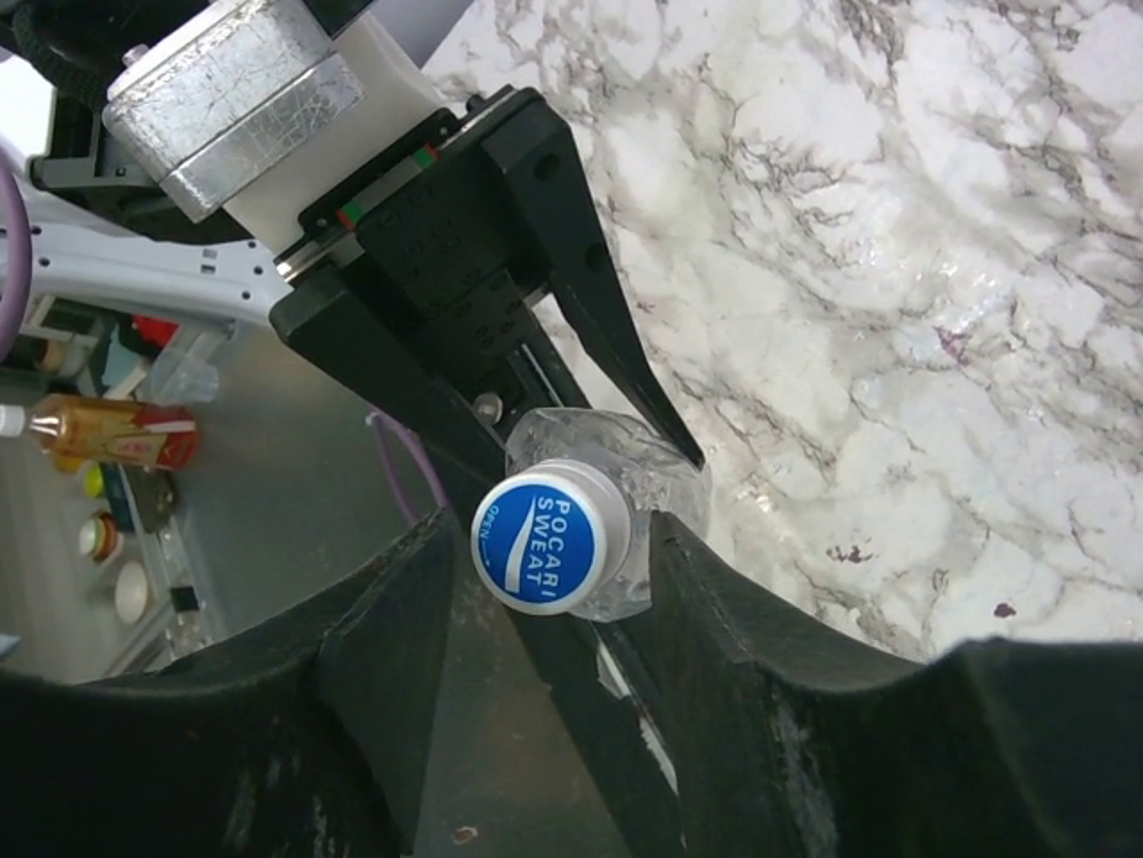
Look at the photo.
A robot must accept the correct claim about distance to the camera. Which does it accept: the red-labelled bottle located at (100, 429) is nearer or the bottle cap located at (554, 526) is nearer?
the bottle cap is nearer
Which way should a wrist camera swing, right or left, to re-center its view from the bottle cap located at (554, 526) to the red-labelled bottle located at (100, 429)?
left
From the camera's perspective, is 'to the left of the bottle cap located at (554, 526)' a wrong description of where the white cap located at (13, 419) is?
no
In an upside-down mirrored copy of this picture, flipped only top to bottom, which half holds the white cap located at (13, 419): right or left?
left
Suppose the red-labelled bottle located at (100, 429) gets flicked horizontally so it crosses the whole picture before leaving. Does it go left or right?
right
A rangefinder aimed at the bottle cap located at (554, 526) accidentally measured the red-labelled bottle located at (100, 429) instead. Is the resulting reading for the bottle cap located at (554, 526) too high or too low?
too high
